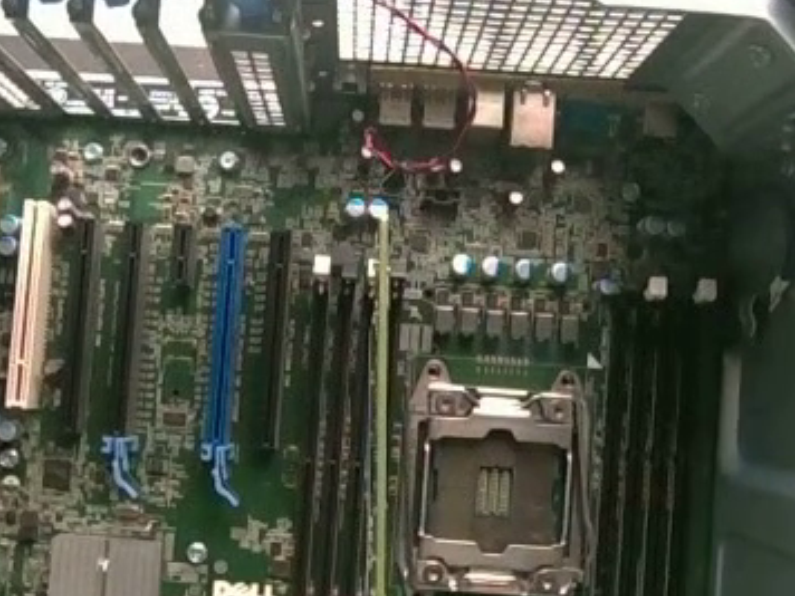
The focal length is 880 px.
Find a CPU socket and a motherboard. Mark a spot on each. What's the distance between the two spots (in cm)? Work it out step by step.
CPU socket: pixel (494, 454), depth ≈ 36.3 cm
Motherboard: pixel (333, 398), depth ≈ 36.6 cm
Offset in the image plane ≈ 7.0 cm
Depth offset = 36.6 - 36.3 = 0.3 cm
Total distance = √(offset in the image plane² + depth offset²) = √(7.0² + 0.3²) = 7.0 cm
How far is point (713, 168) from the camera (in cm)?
37.1
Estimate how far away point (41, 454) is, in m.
0.37
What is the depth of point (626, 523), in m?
0.36
